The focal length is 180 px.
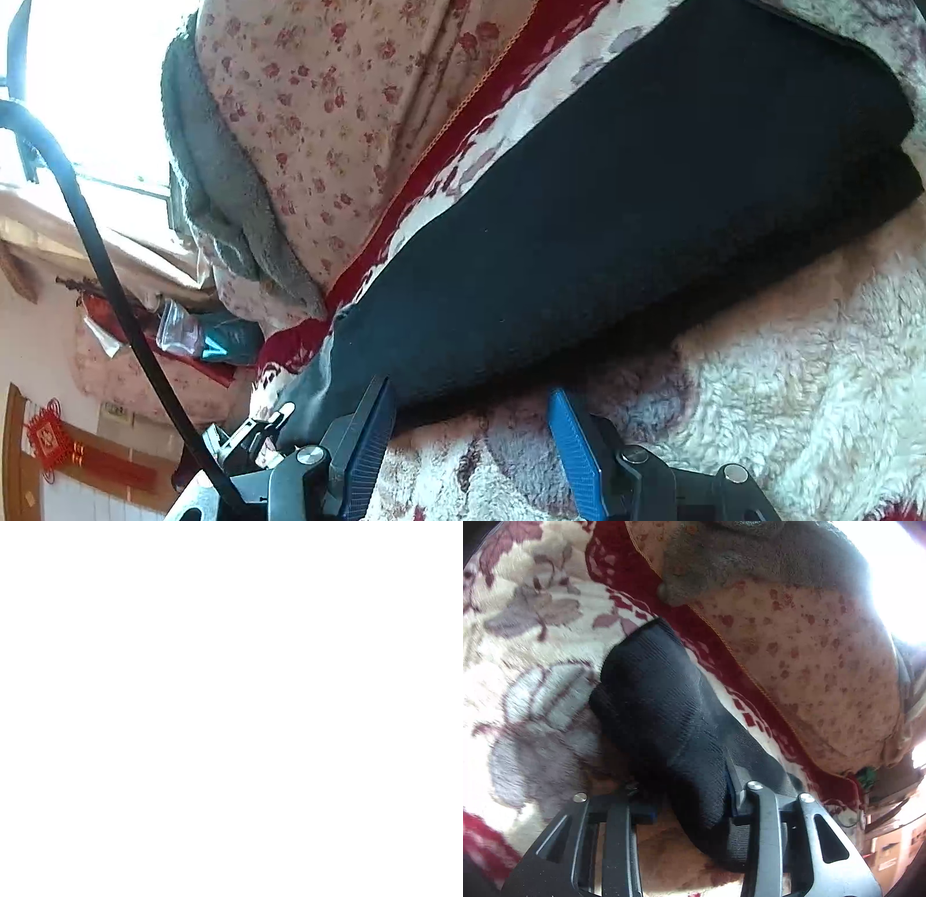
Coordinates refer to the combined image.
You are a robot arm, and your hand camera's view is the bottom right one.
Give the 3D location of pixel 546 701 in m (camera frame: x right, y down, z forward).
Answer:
(-0.109, -0.006, 0.100)

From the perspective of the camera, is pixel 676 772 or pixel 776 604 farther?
pixel 776 604

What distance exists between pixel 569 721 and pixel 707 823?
0.368 ft

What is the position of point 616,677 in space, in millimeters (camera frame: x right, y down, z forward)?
(-37, -17, 82)

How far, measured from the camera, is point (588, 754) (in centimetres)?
10.4

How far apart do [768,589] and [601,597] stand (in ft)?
1.105

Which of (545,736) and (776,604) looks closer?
(545,736)

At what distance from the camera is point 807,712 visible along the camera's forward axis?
39.9 centimetres

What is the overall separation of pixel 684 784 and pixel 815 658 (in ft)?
1.495

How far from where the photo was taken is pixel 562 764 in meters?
0.090

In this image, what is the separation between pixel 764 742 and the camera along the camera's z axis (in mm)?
279

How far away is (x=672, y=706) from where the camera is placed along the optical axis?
8.6cm

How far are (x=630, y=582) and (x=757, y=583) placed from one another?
26.2 centimetres

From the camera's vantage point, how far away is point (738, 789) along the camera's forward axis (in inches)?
3.25

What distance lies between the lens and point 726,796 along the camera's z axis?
0.083 metres

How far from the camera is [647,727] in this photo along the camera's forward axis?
0.082m
